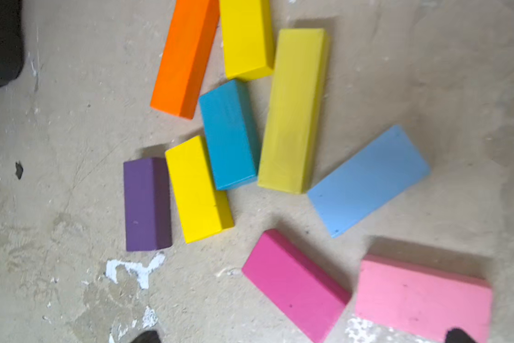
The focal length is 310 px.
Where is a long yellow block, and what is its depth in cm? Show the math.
Location: (302, 49)
Edges: (269, 105), (318, 112)
Apparent size = sqrt((318 - 269)**2 + (112 - 105)**2) = 49 px
Physical size ~ 3.0 cm
Depth = focal length * physical size / apparent size = 310 * 3.0 / 49 = 19.0 cm
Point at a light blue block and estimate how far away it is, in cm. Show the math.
Location: (388, 166)
Edges: (319, 215), (415, 147)
Apparent size = sqrt((415 - 319)**2 + (215 - 147)**2) = 118 px
Physical size ~ 6.0 cm
Depth = focal length * physical size / apparent size = 310 * 6.0 / 118 = 15.8 cm
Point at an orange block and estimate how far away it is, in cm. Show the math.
Location: (182, 64)
Edges: (166, 39), (210, 51)
Apparent size = sqrt((210 - 166)**2 + (51 - 39)**2) = 46 px
Physical size ~ 3.2 cm
Depth = focal length * physical size / apparent size = 310 * 3.2 / 46 = 21.6 cm
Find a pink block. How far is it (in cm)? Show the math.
Location: (305, 293)
Edges: (253, 249), (336, 321)
Apparent size = sqrt((336 - 253)**2 + (321 - 249)**2) = 110 px
Physical size ~ 5.9 cm
Depth = focal length * physical size / apparent size = 310 * 5.9 / 110 = 16.6 cm
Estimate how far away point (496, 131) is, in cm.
15.7
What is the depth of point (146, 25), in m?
0.246
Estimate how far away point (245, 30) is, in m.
0.195
